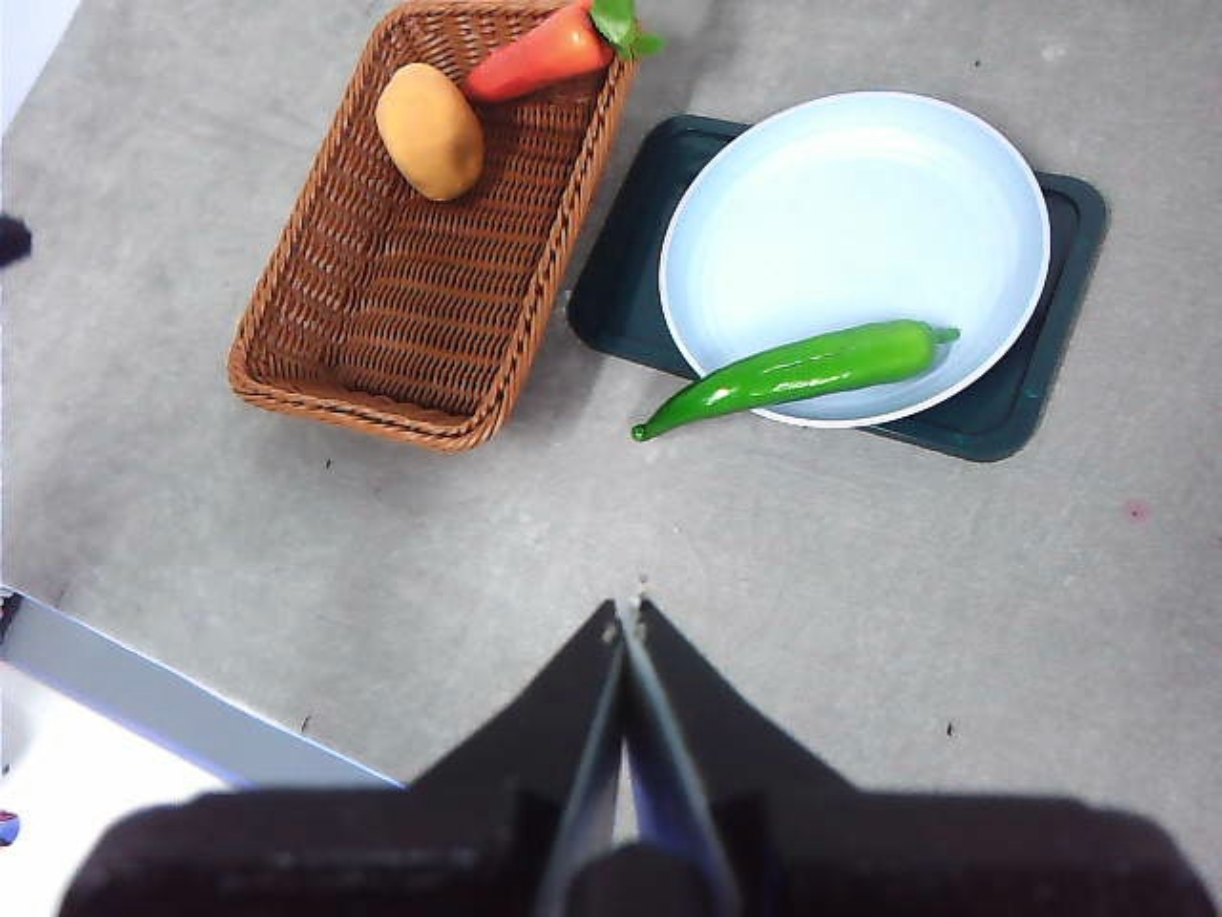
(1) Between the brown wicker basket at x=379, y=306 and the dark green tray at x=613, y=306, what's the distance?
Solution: My estimate is 0.156 metres.
